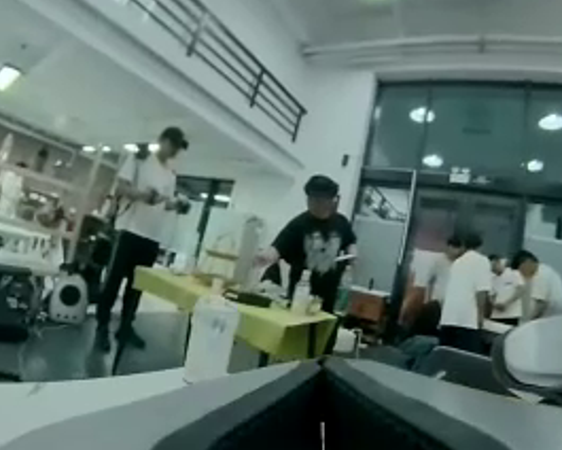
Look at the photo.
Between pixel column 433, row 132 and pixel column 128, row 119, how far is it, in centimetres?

~473.9 centimetres

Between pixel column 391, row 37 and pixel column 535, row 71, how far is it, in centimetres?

~252.2 centimetres

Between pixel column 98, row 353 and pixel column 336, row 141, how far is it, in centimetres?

~460.3 centimetres

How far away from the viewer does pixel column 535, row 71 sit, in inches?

~150.8 inches

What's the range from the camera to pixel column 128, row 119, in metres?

~4.223 metres

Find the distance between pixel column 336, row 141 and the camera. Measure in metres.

~5.362 metres

